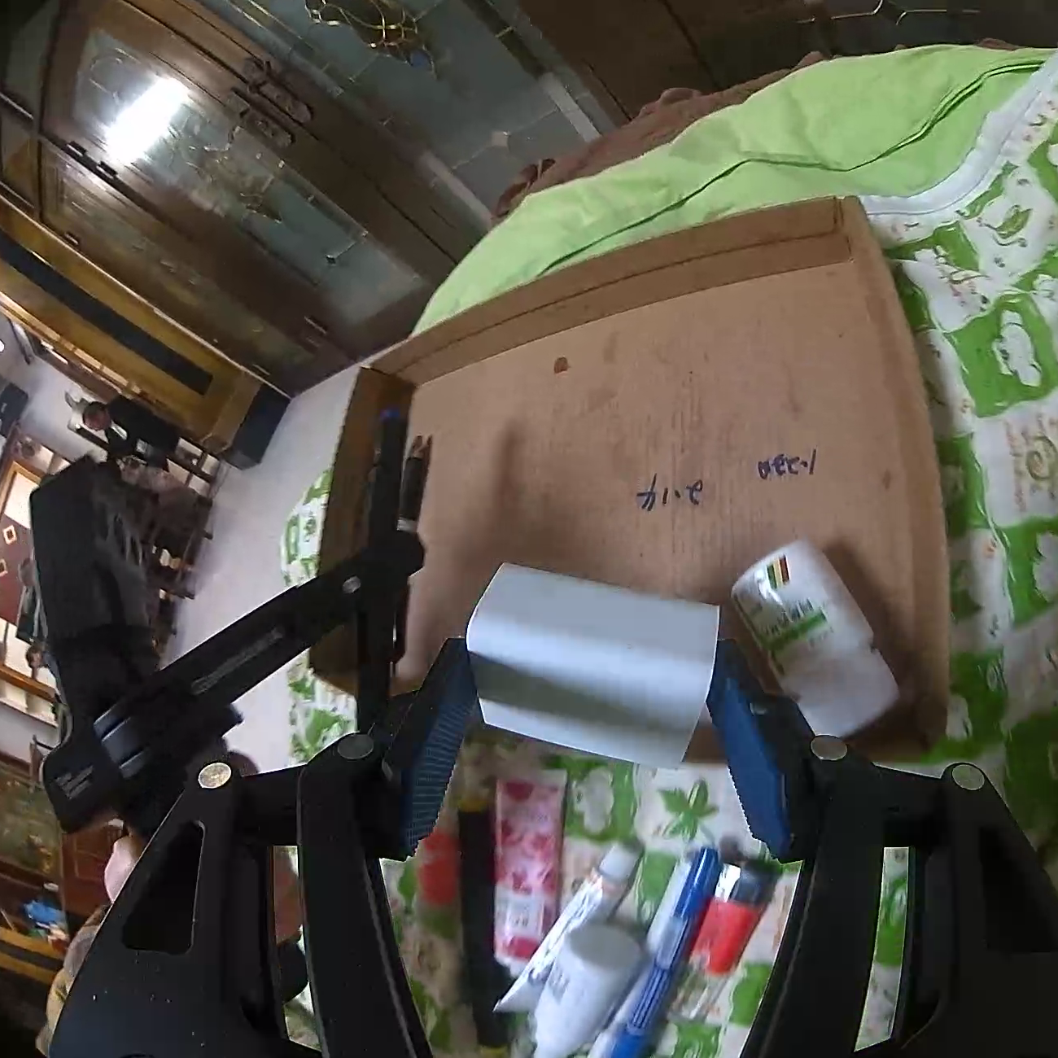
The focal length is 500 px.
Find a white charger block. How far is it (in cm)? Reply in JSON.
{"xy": [588, 666], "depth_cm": 10.9}
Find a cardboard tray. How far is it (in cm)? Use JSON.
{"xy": [678, 369], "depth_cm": 21.2}
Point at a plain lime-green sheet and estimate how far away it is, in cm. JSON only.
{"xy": [773, 155], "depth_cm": 17.9}
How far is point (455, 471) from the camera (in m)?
0.27
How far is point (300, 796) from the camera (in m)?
0.06
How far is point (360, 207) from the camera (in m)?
1.07
